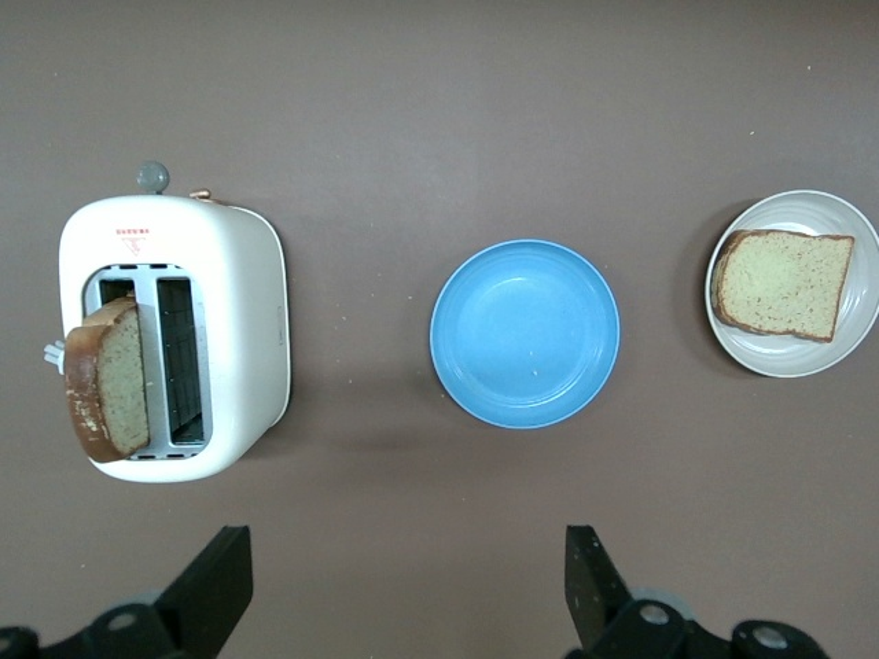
Work out how far left or right the blue plate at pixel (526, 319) is from the claw. (Unit: centimeters)
9.7 to the right
Is the gripper going to be short of the blue plate even after moving 60 cm in the direction it points? Answer yes or no.
No
To aim the TCP right at the blue plate, is that up or down in the image?
up
